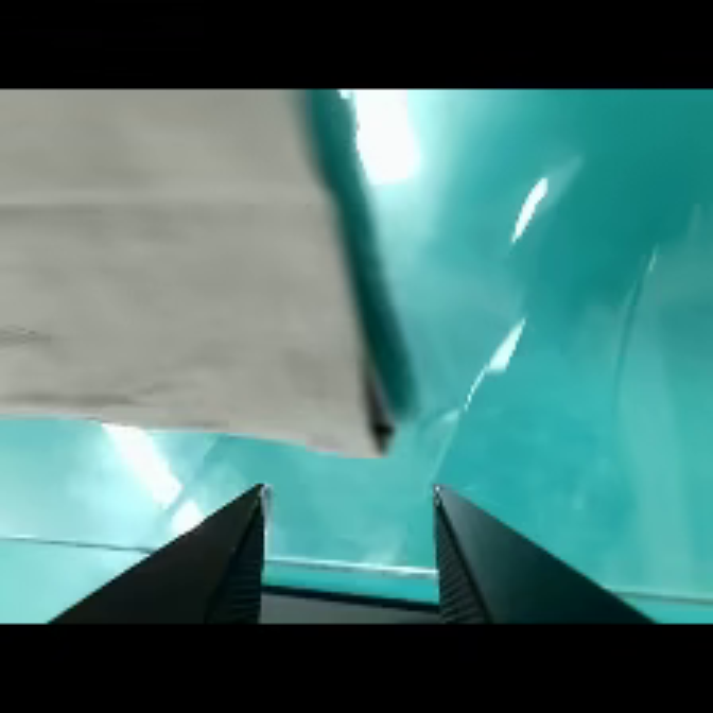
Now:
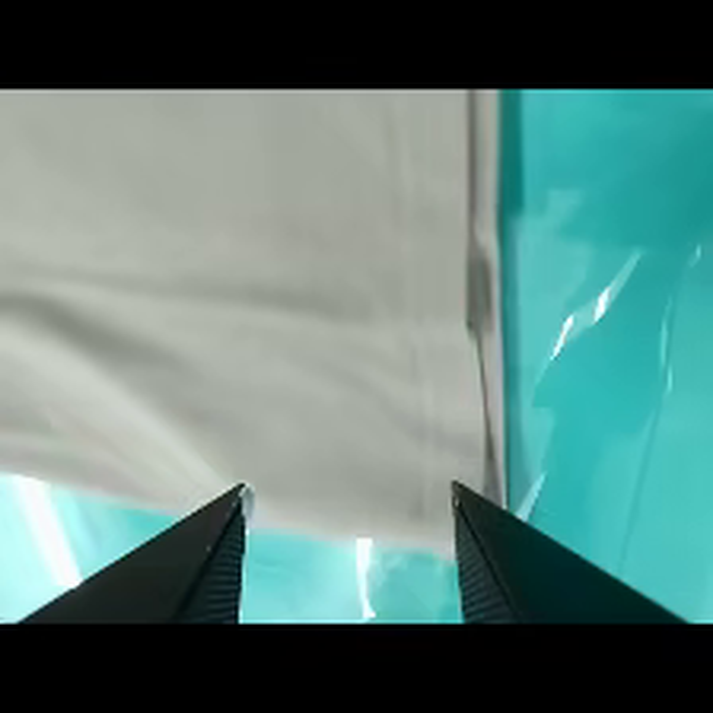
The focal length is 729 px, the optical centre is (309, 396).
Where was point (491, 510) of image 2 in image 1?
on the gripper
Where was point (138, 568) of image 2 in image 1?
on the gripper
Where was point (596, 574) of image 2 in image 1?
on the gripper
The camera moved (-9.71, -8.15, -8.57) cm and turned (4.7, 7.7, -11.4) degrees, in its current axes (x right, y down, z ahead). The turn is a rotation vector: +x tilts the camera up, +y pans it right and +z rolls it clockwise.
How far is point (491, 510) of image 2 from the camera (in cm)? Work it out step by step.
Same point in image 1: it moves with the camera, so can't triangulate
Depth ≈ 15.4 cm
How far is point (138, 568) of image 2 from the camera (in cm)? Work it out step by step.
Same point in image 1: it moves with the camera, so can't triangulate
Depth ≈ 12.0 cm
